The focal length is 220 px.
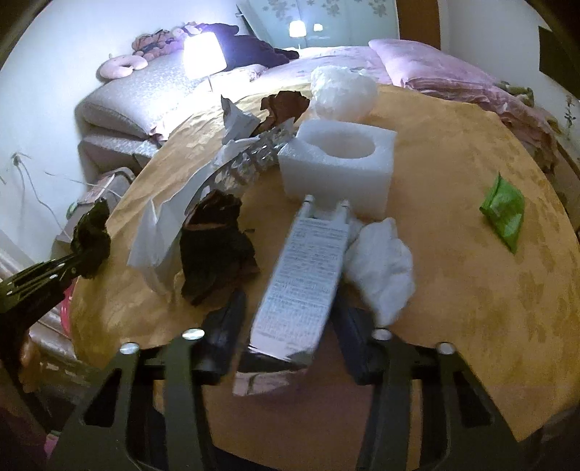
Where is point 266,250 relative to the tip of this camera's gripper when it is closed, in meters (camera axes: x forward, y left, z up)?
(0.023, 0.016, 0.028)

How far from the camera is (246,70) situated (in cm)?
100.5

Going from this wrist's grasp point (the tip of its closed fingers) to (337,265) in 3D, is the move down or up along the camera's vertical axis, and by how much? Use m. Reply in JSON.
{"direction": "up", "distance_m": 0.024}

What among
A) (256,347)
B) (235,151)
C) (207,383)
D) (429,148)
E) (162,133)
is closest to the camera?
(207,383)

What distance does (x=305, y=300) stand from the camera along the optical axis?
0.094 m

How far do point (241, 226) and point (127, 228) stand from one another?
0.144 m

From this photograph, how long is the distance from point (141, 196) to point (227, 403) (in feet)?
0.793

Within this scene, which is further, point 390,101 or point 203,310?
point 390,101

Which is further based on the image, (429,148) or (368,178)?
(429,148)

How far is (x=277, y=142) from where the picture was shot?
147 millimetres

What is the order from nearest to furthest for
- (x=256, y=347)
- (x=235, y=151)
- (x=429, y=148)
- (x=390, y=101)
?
(x=256, y=347), (x=235, y=151), (x=429, y=148), (x=390, y=101)

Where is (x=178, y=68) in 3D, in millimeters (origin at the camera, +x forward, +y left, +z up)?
(980, 700, 1082)

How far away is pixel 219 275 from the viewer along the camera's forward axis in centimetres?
12.5

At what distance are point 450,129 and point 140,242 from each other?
1.116 ft

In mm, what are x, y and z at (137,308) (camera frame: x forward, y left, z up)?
(141, 119, -56)

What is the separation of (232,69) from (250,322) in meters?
1.599

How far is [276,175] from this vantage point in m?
0.195

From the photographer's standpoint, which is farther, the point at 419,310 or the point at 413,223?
the point at 413,223

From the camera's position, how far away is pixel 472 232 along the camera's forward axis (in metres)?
0.127

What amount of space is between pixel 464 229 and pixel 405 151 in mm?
100

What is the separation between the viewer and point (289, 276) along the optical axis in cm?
10.2

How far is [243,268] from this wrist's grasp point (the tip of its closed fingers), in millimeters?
34

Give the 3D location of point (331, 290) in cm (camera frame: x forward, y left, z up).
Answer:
(9.5, -1.9, -2.3)

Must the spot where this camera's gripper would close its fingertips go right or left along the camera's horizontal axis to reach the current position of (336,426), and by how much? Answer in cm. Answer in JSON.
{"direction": "right", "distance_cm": 2.4}

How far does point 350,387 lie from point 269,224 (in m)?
0.121

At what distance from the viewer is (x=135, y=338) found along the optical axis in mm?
126

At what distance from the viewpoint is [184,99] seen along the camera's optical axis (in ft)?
3.113
